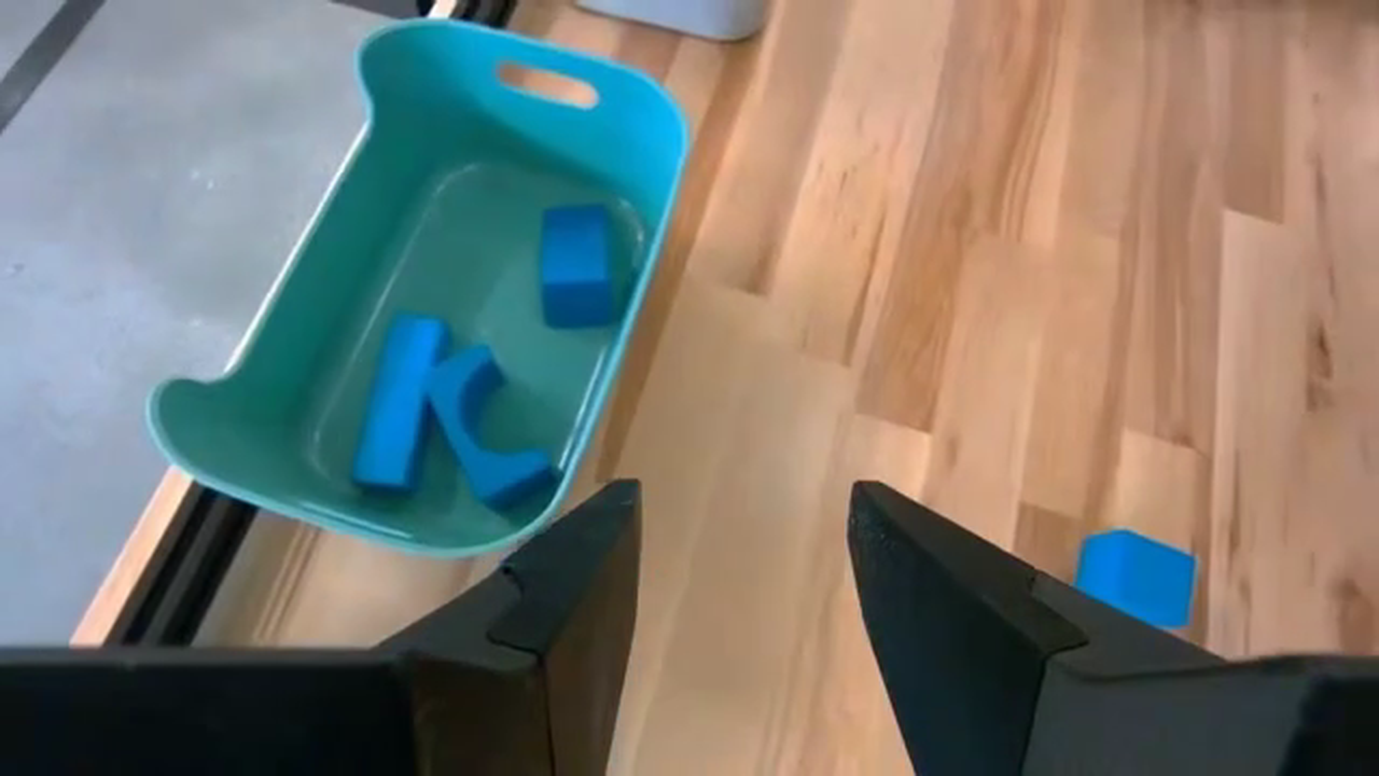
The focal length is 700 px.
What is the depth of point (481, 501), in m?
0.273
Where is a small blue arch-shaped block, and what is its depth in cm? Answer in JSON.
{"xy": [505, 475], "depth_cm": 27.2}
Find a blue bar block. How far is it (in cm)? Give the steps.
Location: (576, 227)
Opposite edges: (572, 208), (580, 326)
Size in the image = √((580 - 572)² + (326 - 208)²) = 118 px
Real size ≈ 5.7 cm
Distance = focal length × real size / size in the image = 700 × 5.7 / 118 = 33.8 cm
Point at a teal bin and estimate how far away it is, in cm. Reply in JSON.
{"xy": [477, 154], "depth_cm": 34.2}
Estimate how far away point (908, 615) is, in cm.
8.4
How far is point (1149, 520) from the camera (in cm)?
31.1
